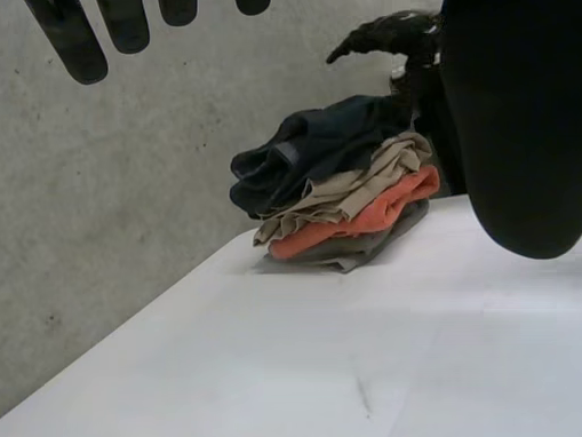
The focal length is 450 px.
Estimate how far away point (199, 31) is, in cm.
101.5
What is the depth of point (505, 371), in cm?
33.7
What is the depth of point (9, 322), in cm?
64.2
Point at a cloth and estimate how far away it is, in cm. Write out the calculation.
Position in the image: (417, 185)
Endpoints: (281, 259), (438, 181)
Apparent size = sqrt((438 - 281)^2 + (259 - 181)^2) = 175 px
Actual size ≈ 24.7 cm
Depth = focal length * actual size / apparent size = 450 * 24.7 / 175 = 63.5 cm
